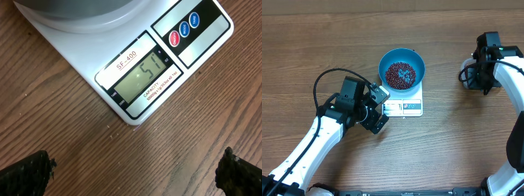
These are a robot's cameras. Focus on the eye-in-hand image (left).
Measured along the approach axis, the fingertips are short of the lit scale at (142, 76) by 87 millimetres.
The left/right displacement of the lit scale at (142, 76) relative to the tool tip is 5 millimetres right.
